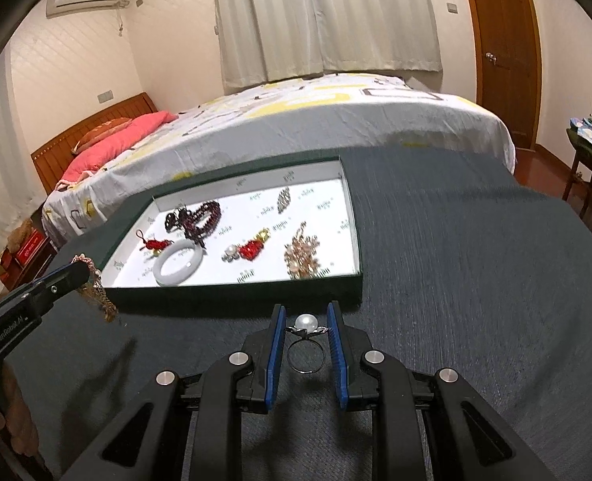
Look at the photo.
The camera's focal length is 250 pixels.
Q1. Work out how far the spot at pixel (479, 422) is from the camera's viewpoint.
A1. Somewhere near 3.9 centimetres.

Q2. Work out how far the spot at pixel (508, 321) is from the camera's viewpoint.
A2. Somewhere near 13.0 centimetres.

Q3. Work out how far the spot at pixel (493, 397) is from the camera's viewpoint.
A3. Somewhere near 9.5 centimetres.

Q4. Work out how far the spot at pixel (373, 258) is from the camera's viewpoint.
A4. Somewhere near 21.6 centimetres.

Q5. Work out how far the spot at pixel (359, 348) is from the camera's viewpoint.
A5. Somewhere near 8.3 centimetres.

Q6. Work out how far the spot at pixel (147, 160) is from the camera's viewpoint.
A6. Somewhere near 60.1 centimetres.

